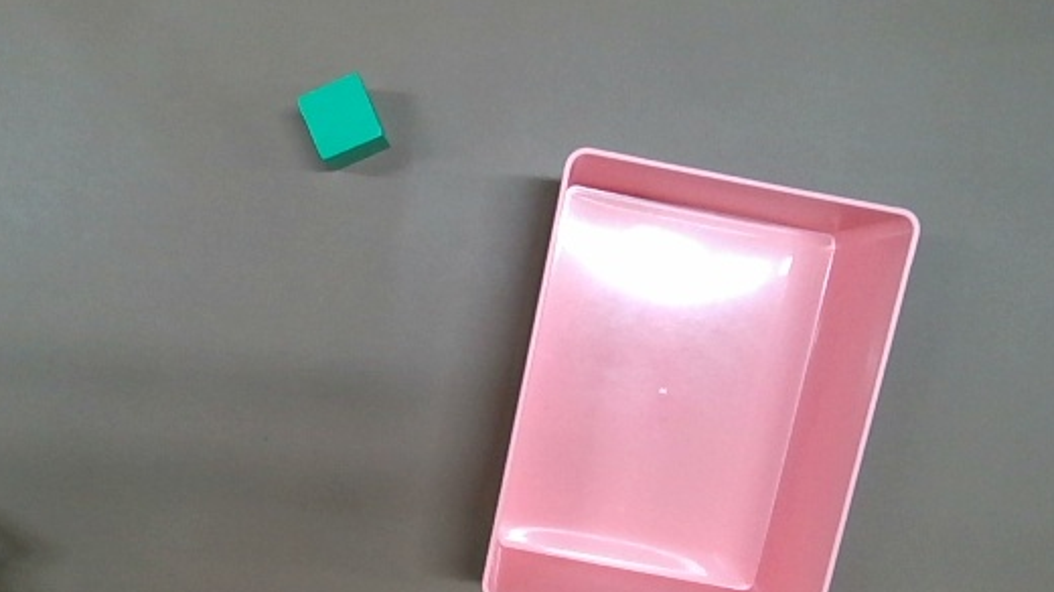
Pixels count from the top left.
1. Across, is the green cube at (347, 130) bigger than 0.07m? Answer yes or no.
no
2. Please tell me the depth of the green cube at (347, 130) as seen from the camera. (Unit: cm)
Its depth is about 56.5cm.
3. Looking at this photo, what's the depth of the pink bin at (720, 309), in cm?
Maybe 62.4cm.
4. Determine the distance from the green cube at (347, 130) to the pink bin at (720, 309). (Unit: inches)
Roughly 12.5in in a straight line.
